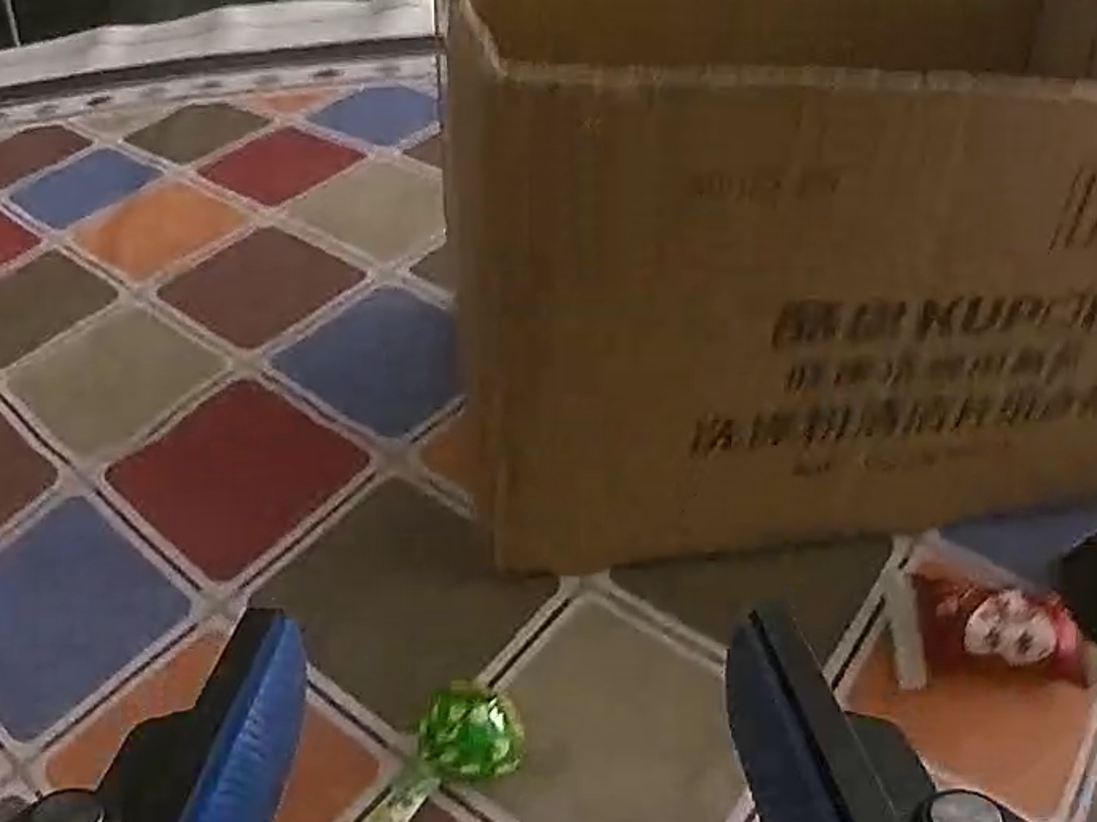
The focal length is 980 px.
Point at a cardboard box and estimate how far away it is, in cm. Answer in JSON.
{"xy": [830, 223], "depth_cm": 19.8}
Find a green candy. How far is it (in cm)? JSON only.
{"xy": [468, 732], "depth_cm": 21.1}
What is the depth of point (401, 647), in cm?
25.5
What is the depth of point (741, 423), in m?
0.24
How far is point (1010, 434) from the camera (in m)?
0.25
